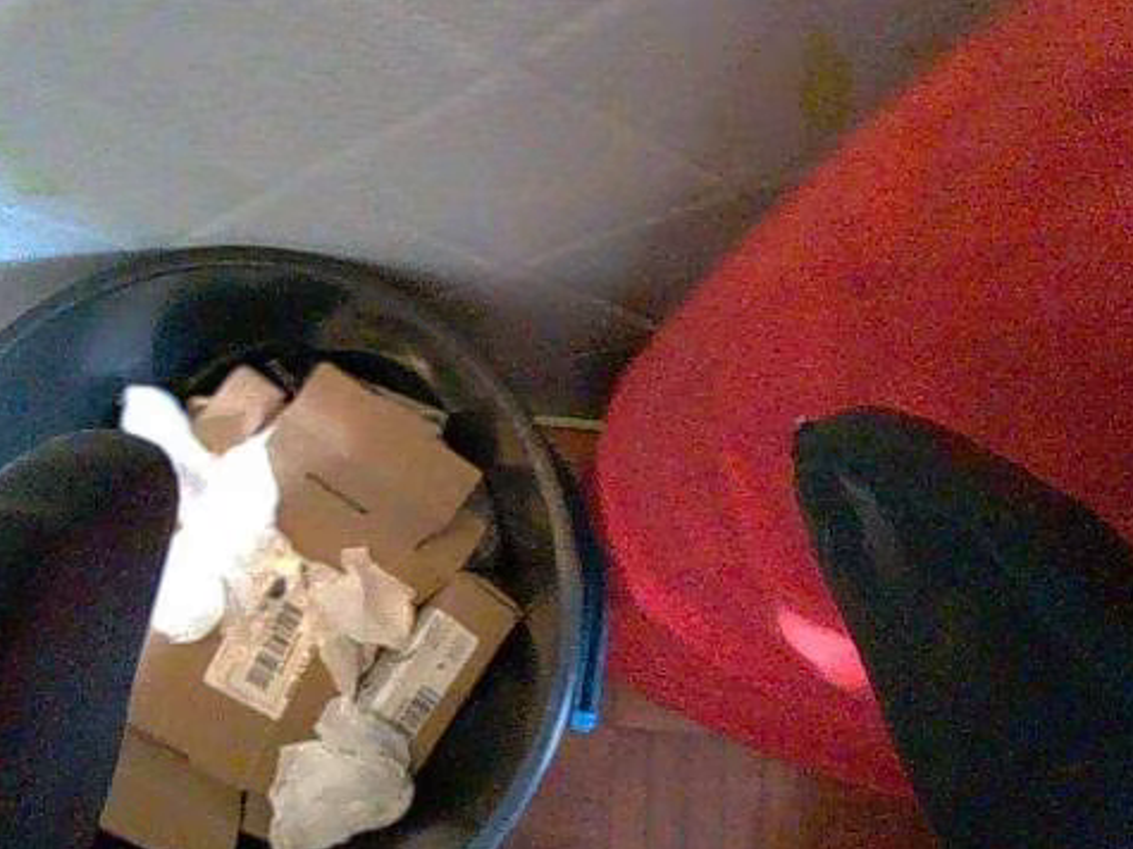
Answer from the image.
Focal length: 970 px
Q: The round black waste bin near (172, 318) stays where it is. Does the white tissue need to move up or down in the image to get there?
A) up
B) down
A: A) up
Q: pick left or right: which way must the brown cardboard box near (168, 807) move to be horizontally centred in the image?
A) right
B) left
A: A) right
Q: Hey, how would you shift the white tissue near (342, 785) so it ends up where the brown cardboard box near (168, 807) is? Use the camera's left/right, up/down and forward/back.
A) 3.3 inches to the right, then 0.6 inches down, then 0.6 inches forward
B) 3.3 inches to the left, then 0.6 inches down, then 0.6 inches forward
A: B) 3.3 inches to the left, then 0.6 inches down, then 0.6 inches forward
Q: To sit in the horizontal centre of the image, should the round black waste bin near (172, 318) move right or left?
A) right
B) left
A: A) right
